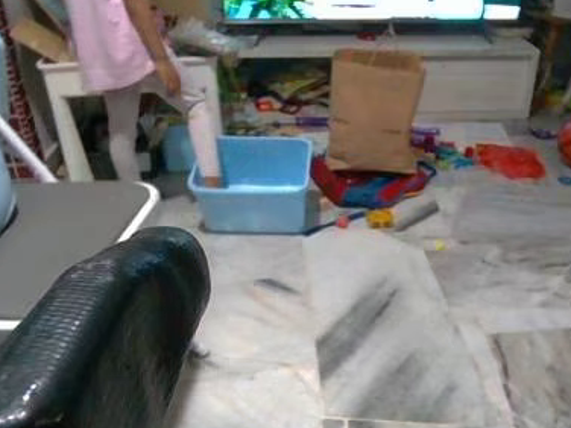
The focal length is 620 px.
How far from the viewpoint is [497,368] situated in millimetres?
1185

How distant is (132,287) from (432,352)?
4.043 ft

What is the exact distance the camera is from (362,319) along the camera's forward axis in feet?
4.393

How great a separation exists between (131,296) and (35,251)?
0.888 metres

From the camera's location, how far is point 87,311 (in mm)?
71

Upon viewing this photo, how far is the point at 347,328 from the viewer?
1316 millimetres

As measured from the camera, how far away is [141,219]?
3.148 feet

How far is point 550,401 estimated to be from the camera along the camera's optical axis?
110.2 centimetres

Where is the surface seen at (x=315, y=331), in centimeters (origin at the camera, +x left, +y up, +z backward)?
(-6.5, -25.1, -131.2)

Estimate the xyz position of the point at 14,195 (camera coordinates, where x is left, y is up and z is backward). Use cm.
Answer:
(43.1, 2.9, -104.6)

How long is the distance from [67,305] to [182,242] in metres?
0.027

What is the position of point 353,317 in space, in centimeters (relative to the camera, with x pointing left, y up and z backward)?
(-15.0, -22.9, -134.6)

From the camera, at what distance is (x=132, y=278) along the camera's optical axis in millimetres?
79

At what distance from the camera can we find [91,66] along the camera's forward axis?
1.510 meters

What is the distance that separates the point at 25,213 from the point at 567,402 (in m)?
0.990

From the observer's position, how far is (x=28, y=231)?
0.944 meters
